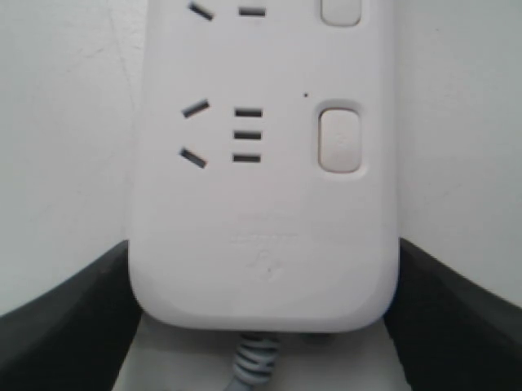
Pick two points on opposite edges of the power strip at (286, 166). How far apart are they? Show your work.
Real size: about 6.7 cm
Edges: (140, 166), (394, 166)
Apparent size = 394 - 140 = 254 px
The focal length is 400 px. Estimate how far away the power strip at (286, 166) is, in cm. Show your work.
Depth = focal length * real size / apparent size = 400 * 6.7 / 254 = 10.6 cm
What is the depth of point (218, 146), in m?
0.10
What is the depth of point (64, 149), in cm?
13.2
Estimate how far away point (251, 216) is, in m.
0.10
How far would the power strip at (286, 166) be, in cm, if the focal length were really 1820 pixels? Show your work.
Depth = focal length * real size / apparent size = 1820 * 6.7 / 254 = 48.0 cm
